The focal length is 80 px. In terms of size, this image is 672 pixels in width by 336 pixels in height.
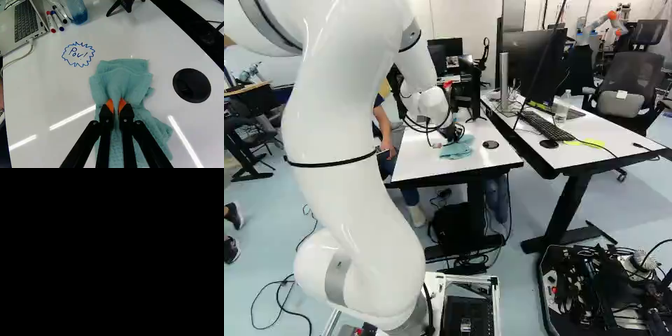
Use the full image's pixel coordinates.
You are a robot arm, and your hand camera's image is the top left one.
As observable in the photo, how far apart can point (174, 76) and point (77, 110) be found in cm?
26.6

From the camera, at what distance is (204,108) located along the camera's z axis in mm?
188

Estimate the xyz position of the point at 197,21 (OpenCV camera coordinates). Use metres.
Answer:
(0.268, -0.215, 0.257)

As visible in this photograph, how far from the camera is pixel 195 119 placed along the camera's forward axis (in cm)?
18.4

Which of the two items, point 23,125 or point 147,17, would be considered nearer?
point 23,125

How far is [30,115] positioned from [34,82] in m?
0.10

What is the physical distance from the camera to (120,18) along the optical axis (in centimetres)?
29.2

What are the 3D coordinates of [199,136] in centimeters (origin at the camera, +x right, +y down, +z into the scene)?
(18.3, 10.7, 17.4)

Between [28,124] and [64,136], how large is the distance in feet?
0.37

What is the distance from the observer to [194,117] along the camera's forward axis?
0.608ft

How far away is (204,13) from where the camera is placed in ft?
0.84

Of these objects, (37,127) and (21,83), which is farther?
(21,83)

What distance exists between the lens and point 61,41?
29.0cm

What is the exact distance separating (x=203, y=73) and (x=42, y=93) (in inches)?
17.42

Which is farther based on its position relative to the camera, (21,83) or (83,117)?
(21,83)

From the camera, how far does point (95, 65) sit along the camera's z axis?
0.818 ft

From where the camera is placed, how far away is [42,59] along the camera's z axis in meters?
0.28
